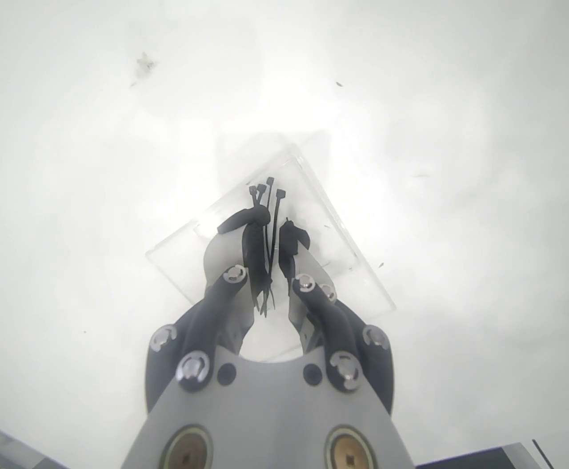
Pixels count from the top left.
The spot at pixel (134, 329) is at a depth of 18.3 cm.
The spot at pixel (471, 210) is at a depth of 11.8 cm.
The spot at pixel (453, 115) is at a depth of 10.3 cm.
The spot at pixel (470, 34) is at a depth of 9.2 cm.
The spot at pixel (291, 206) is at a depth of 12.9 cm.
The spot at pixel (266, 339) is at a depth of 16.9 cm.
